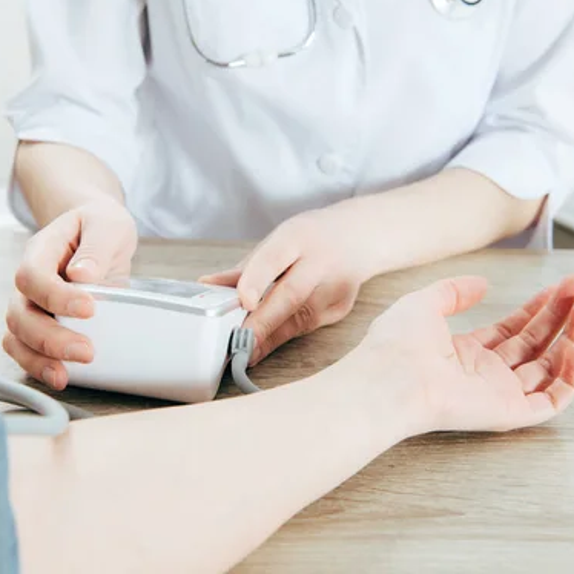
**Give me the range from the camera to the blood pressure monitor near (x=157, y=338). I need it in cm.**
Close to 86cm.

